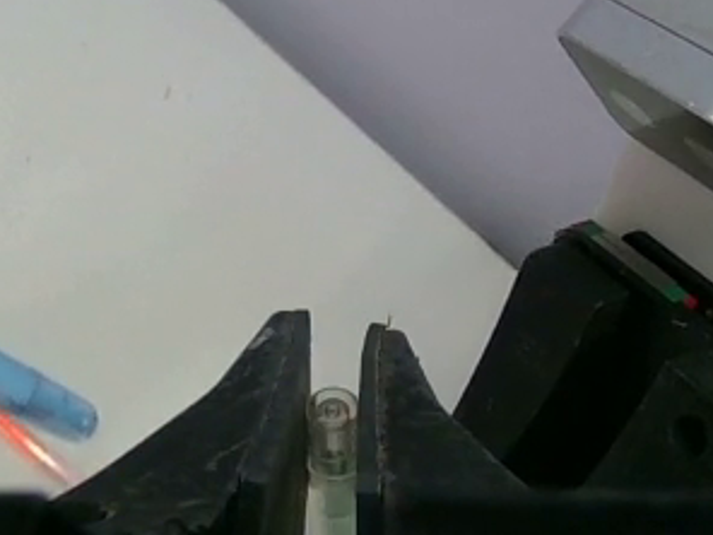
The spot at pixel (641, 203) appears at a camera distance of 19.4cm.
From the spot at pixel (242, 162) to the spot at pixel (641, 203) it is 50.8cm.
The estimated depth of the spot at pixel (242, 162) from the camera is 67.8cm.
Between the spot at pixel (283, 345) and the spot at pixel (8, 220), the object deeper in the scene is the spot at pixel (8, 220).
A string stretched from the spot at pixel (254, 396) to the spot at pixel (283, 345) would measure 2.3cm.
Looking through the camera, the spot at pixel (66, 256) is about 55.9cm away.
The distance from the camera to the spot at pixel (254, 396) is 10.9cm.
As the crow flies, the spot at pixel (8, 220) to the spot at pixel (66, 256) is 3.9cm.
